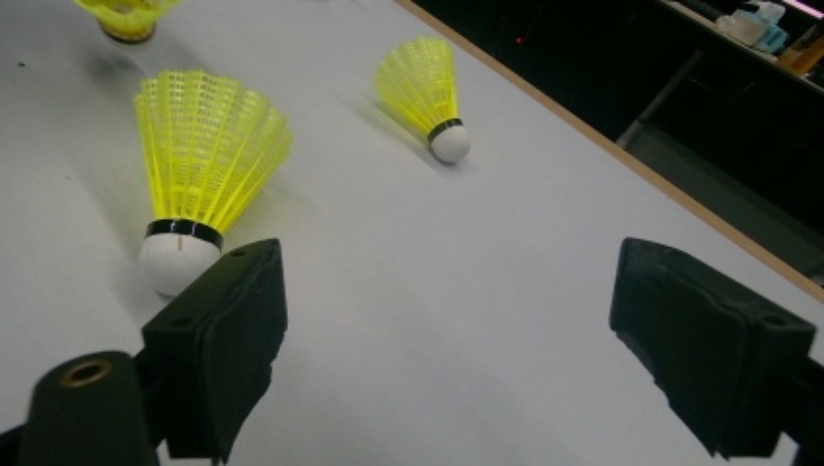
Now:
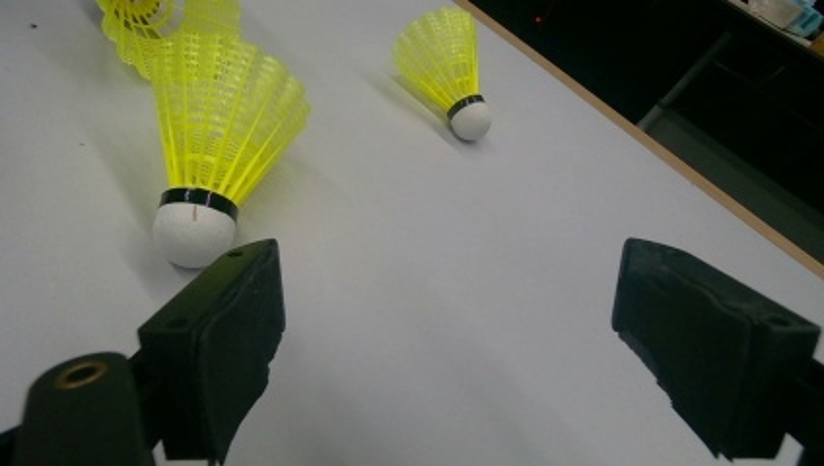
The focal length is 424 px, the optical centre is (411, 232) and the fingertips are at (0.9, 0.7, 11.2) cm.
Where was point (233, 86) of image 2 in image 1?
[217, 120]
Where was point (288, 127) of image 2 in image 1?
[271, 156]
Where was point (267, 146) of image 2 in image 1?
[250, 175]
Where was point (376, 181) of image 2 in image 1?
[359, 204]
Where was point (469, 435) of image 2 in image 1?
[461, 444]
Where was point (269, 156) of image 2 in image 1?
[252, 185]
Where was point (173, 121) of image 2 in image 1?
[159, 155]
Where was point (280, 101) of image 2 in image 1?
[263, 133]
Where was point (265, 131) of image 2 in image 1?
[248, 161]
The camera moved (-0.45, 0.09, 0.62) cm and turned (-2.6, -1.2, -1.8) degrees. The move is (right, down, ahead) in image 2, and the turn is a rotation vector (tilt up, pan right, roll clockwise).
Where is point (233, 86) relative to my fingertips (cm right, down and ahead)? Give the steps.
Same point in image 1: (217, 120)
Lens distortion: small
Corrected for the turn = (217, 120) rotated by (2.6, 1.2, 1.8) degrees = (229, 94)
Shift in y = 94 - 86 = 8 px, too small to triangulate
Depth by eye ≈ 15.8 cm
Right of the camera = (x - centre x) * depth / focal length = (233 - 411) * 15.8 / 424 = -6.6 cm
Down from the camera = (y - centre y) * depth / focal length = (86 - 232) * 15.8 / 424 = -5.4 cm
From the fingertips = (right, down, depth) - fingertips = (-6.6, -5.4, 15.8) - (0.9, 0.7, 11.2) = (-7.5, -6.1, 4.6) cm
Is that point where the fingertips would close? no
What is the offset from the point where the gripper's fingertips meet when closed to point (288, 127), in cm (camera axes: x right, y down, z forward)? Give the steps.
Same point in image 1: (271, 156)
Lens distortion: small
Corrected for the turn = (271, 156) rotated by (2.6, 1.2, 1.8) degrees = (282, 132)
Shift in x = 282 - 288 = -6 px, too small to triangulate
Depth by eye ≈ 17.4 cm
Right of the camera = (x - centre x) * depth / focal length = (288 - 411) * 17.4 / 424 = -5.0 cm
Down from the camera = (y - centre y) * depth / focal length = (127 - 232) * 17.4 / 424 = -4.3 cm
From the fingertips = (right, down, depth) - fingertips = (-5.0, -4.3, 17.4) - (0.9, 0.7, 11.2) = (-5.9, -5.0, 6.2) cm
Is that point where the fingertips would close? no
